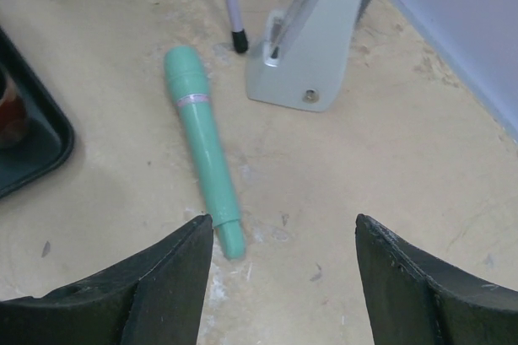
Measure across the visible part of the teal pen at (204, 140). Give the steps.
Physical size ≈ 23.3 cm
Opposite edges: (176, 47), (240, 256)
Size in pixels = √((240 − 176)² + (256 − 47)²) = 219 px
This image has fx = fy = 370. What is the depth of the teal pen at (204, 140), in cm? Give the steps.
Depth = focal length × physical size ÷ size in pixels = 370 × 23.3 ÷ 219 = 39.4 cm
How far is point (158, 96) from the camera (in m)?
0.419
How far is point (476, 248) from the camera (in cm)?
46.5
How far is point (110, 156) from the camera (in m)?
0.386
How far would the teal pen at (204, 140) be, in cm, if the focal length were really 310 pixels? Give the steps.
Depth = focal length × physical size ÷ size in pixels = 310 × 23.3 ÷ 219 = 33.0 cm
